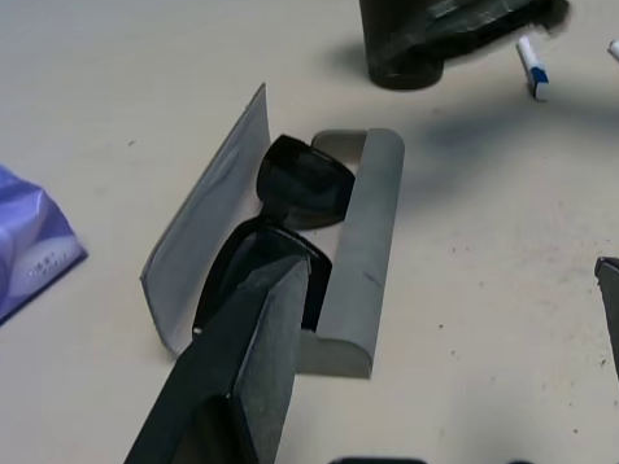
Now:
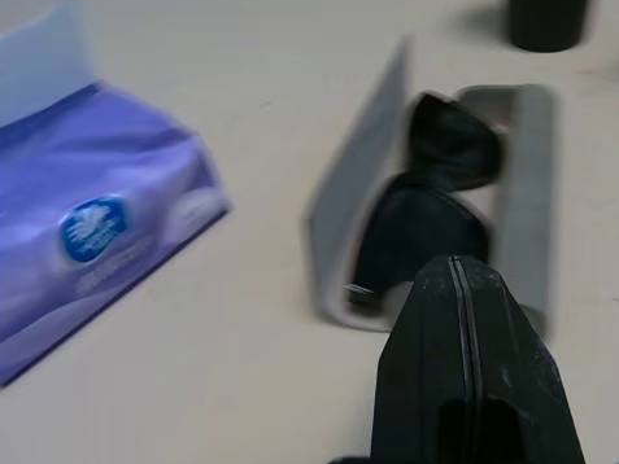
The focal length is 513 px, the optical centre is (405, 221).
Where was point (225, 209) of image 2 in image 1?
[81, 254]
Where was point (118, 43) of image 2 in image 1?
out of view
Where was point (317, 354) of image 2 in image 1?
hidden
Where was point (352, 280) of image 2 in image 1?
[196, 323]
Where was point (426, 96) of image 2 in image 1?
[283, 139]
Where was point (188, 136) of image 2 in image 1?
[35, 190]
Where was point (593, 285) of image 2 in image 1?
[419, 314]
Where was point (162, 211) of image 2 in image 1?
[8, 265]
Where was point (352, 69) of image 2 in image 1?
[221, 106]
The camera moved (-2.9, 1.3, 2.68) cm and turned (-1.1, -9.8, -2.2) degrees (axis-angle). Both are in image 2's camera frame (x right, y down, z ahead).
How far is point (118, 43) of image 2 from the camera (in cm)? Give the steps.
Same point in image 1: out of view, so can't triangulate
Estimated depth ≈ 47.2 cm
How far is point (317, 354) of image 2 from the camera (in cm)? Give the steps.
Same point in image 1: hidden, so can't triangulate
Estimated depth ≈ 18.7 cm
